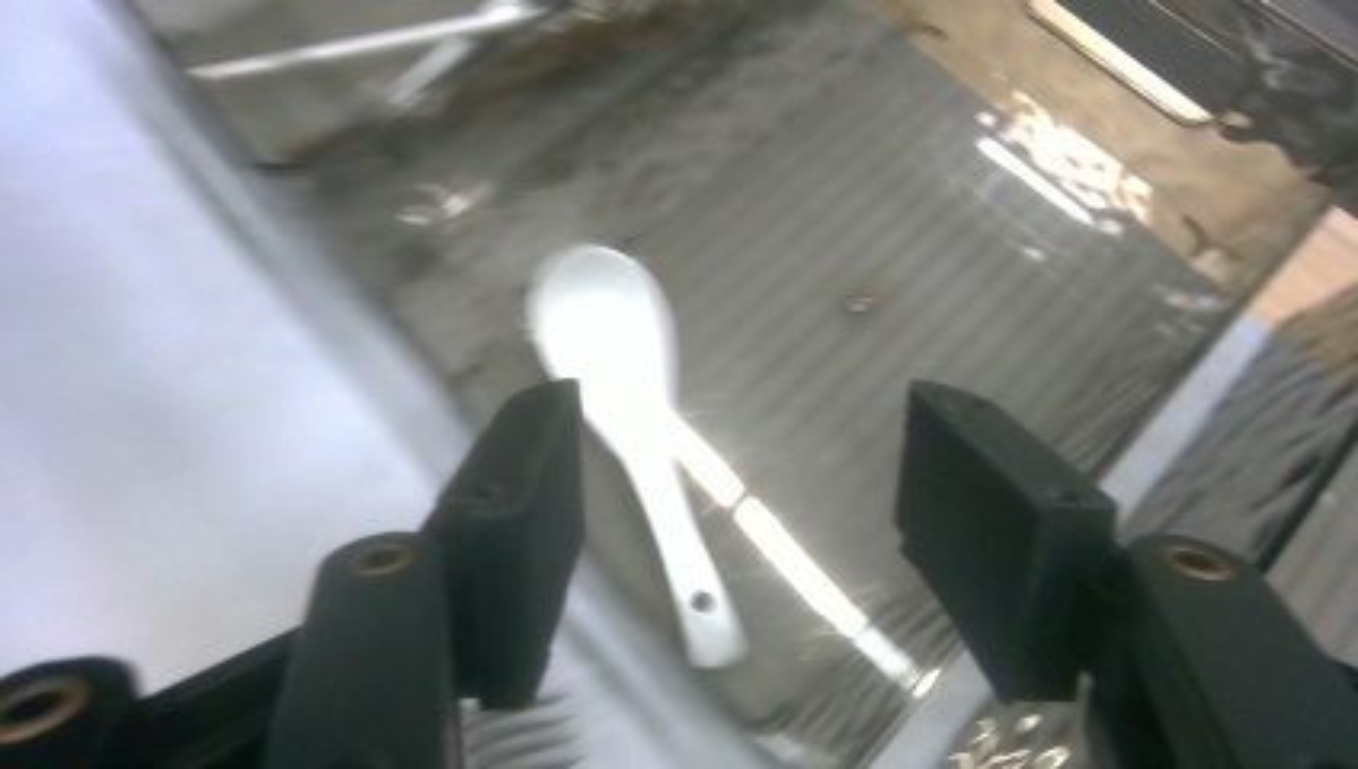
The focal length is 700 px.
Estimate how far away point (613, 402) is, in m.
0.222
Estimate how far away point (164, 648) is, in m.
0.205
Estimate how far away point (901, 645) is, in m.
0.214
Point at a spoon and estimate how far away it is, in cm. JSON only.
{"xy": [600, 325], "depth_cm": 23.0}
